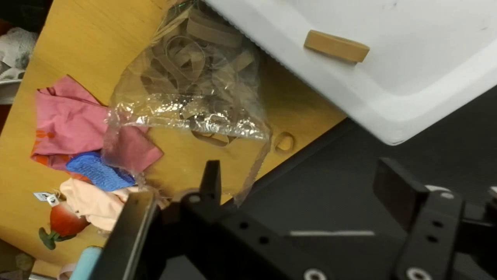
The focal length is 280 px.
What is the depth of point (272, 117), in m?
0.503
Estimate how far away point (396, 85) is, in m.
0.283
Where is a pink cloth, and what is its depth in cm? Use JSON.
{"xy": [71, 126], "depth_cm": 49.4}
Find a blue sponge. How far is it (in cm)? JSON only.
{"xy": [107, 177], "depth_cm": 52.2}
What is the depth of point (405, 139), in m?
0.325
